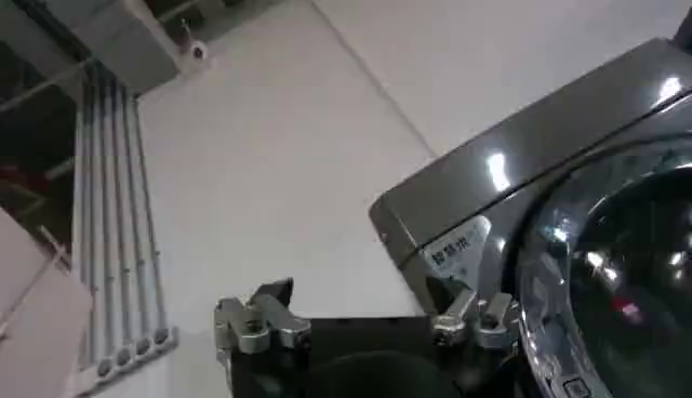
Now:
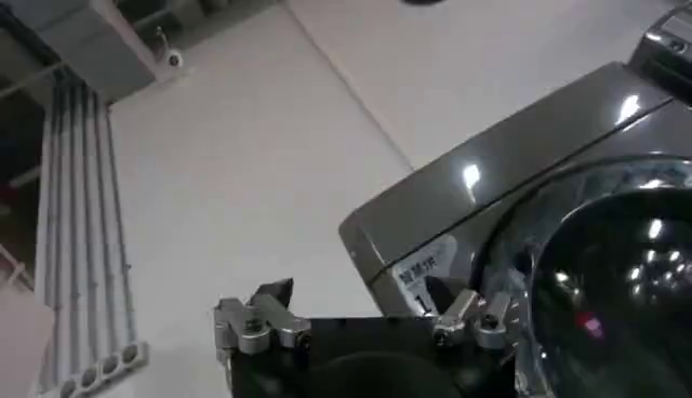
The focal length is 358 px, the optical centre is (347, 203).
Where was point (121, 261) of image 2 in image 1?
[151, 247]
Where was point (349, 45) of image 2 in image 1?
[372, 34]
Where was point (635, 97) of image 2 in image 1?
[677, 76]
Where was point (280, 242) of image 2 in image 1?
[305, 230]
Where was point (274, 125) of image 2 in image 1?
[297, 115]
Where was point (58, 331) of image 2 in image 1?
[94, 313]
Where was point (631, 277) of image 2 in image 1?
[672, 262]
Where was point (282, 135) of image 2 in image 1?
[306, 124]
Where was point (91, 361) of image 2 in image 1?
[125, 342]
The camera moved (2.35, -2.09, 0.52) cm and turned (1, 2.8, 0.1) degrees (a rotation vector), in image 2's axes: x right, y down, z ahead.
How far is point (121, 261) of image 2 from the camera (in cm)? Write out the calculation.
In image 1: (151, 247)
Lens distortion: small
Corrected for the turn = (151, 247) rotated by (-1, -2.8, -0.1) degrees = (127, 255)
Disparity in x = 127 - 121 = 6 px, too small to triangulate
Depth by eye: about 134.3 cm
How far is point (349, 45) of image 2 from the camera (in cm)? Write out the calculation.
In image 1: (372, 34)
Lens distortion: small
Corrected for the turn = (372, 34) rotated by (-1, -2.8, -0.1) degrees = (354, 42)
Disparity in x = 354 - 349 = 5 px, too small to triangulate
Depth by eye: about 162.2 cm
